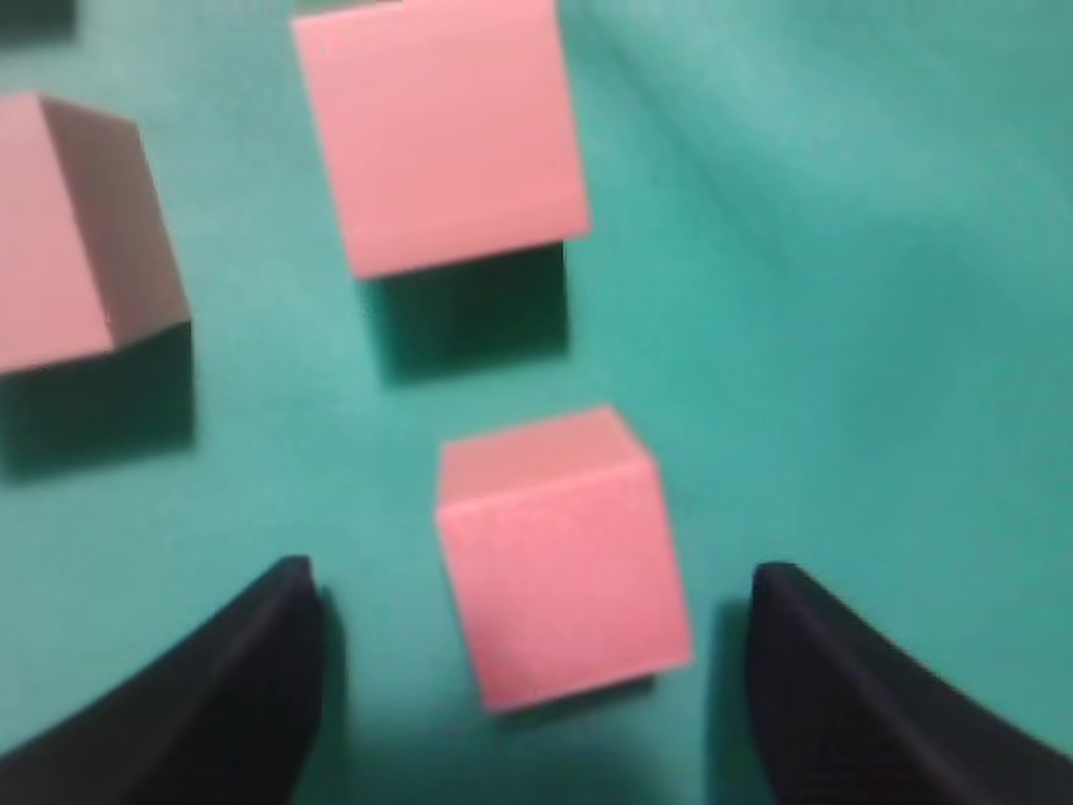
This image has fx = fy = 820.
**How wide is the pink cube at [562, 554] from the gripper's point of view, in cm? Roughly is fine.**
around 3 centimetres

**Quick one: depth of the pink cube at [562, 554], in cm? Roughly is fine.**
around 11 centimetres

